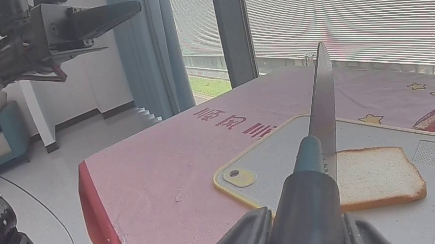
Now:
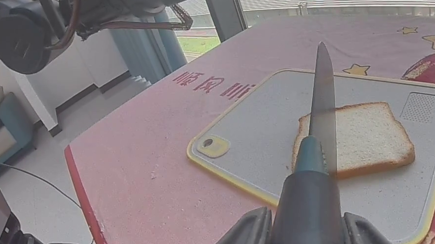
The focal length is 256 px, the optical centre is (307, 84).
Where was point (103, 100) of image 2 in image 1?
[104, 126]
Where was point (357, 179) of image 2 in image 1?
[376, 210]
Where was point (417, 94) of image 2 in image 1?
[427, 142]
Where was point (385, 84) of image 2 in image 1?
[398, 132]
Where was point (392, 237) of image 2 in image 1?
out of view
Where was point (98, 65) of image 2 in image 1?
[103, 90]
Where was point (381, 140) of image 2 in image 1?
[397, 177]
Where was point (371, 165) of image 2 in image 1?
[389, 198]
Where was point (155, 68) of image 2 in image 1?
[162, 103]
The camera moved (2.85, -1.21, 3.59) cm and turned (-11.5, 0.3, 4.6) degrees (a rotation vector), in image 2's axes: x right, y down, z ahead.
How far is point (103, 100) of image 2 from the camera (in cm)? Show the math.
In image 1: (104, 126)
Lens distortion: too large to triangulate
Depth by eye ≈ 244.0 cm
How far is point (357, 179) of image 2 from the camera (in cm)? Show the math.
In image 1: (376, 210)
Lens distortion: too large to triangulate
Depth by eye ≈ 19.6 cm
